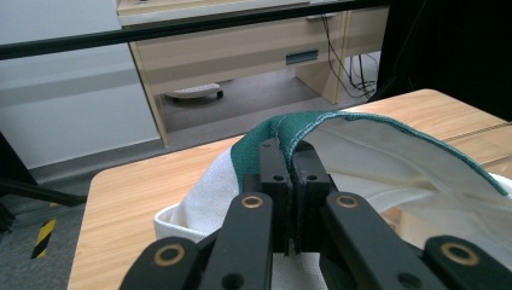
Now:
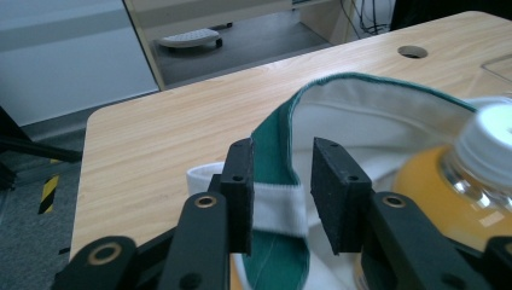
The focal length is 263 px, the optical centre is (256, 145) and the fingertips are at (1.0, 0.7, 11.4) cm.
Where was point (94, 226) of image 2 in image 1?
[87, 280]
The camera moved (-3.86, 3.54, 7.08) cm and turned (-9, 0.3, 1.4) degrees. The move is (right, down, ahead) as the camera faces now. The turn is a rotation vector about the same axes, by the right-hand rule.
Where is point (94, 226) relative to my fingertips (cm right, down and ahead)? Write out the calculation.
Same point in image 1: (87, 280)
Lens distortion: small
With the camera's turn undone = (87, 280) rotated by (9, -0.3, -1.4) degrees = (99, 235)
Shift in y = 235 − 226 = 9 px, too small to triangulate
Depth ≈ 26.5 cm
Right of the camera ≈ -16.5 cm
Down from the camera ≈ 8.3 cm
Offset = (right, down, depth) − fingertips = (-16.5, 8.3, 26.5) − (1.0, 0.7, 11.4) = (-17.5, 7.6, 15.1) cm
If I closed now, would that point be between the fingertips? no
